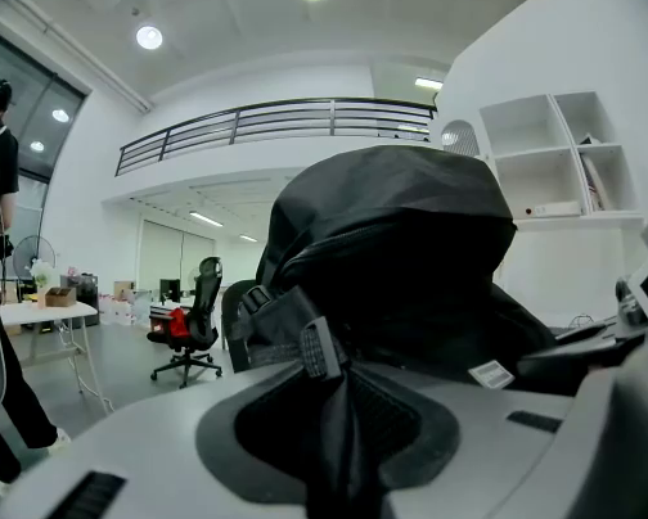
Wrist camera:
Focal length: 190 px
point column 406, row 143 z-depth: 2.34 meters
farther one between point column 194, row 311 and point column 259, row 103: point column 259, row 103
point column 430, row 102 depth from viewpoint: 2.72 meters
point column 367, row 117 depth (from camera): 2.61 meters
